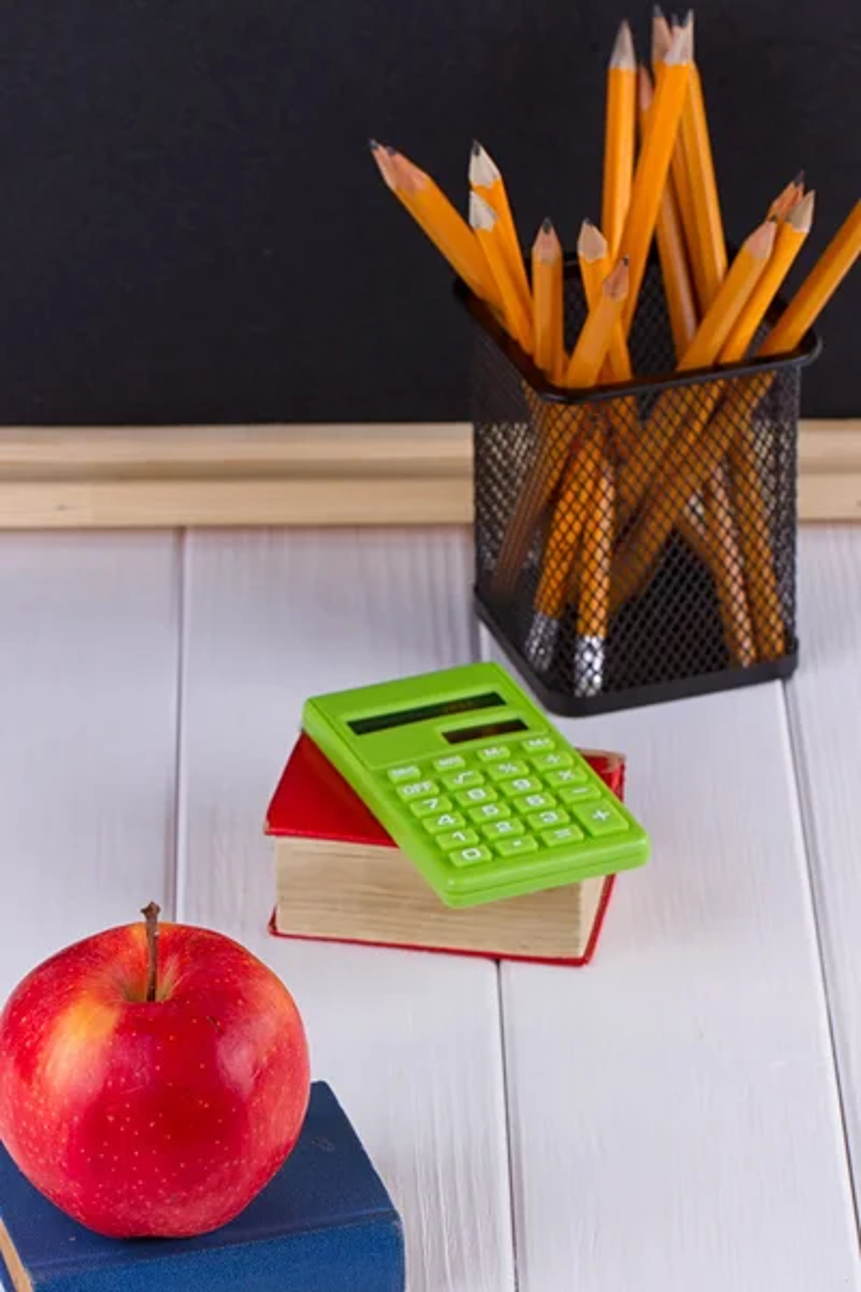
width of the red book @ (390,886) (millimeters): 74
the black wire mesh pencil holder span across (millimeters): 96
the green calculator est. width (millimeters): 56
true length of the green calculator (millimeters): 98
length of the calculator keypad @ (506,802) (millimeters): 62
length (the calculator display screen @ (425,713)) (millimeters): 44
